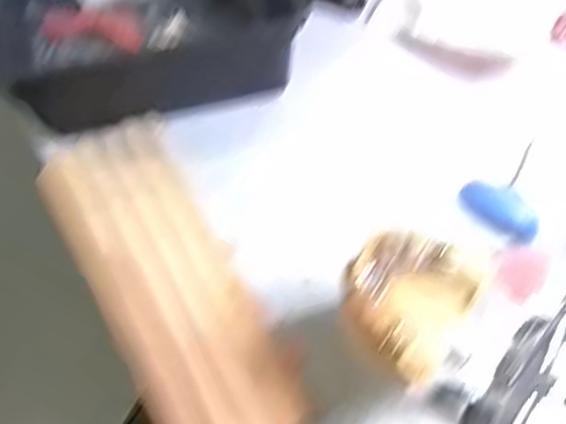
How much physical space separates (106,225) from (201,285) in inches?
2.29

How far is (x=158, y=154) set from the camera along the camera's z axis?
0.39 m

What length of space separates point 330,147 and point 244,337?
132 mm

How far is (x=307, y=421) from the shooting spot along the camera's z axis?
0.32 m

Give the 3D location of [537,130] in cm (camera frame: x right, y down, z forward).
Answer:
(15.5, -5.0, 41.0)

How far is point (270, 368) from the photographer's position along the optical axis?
0.33m

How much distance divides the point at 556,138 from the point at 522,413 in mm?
194

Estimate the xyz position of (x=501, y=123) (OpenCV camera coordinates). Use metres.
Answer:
(0.134, -0.054, 0.414)

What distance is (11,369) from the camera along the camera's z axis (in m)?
1.58

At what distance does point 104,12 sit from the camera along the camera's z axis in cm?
43.8

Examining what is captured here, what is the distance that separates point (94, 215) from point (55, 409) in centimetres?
138.6

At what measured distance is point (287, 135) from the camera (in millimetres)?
416

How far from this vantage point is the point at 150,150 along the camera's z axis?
1.292ft

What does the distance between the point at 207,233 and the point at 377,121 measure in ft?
0.42

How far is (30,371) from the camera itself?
5.247ft

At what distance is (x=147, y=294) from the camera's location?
348 millimetres

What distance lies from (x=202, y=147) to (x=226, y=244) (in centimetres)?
6.6

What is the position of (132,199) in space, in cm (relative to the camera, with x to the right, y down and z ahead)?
(-7.4, -0.7, 37.7)
